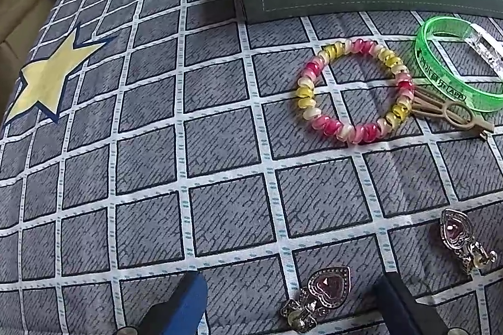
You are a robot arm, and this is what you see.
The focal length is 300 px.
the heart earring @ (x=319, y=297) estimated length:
3.4 cm
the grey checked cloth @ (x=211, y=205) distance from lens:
13.6 cm
